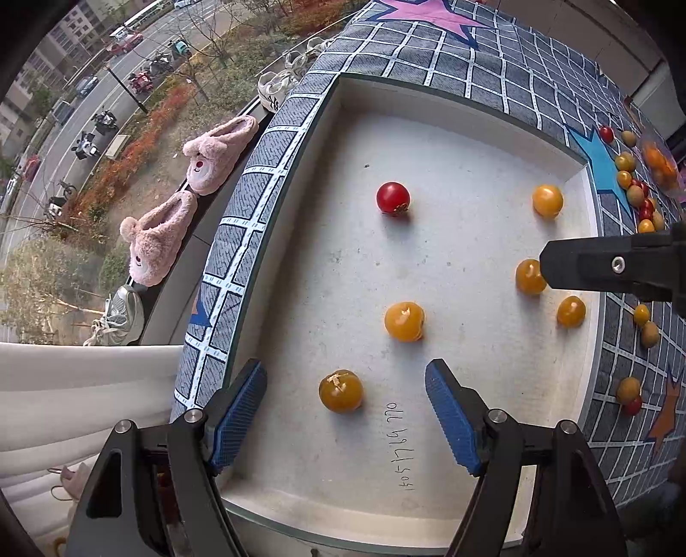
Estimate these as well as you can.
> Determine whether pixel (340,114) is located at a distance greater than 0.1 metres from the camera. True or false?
true
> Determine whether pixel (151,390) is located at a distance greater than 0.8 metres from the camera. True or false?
false
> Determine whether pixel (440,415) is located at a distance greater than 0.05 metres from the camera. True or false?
true
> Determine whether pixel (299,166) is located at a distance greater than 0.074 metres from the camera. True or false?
true
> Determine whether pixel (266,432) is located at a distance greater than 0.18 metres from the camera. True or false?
false
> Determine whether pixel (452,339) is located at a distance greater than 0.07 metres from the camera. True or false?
true
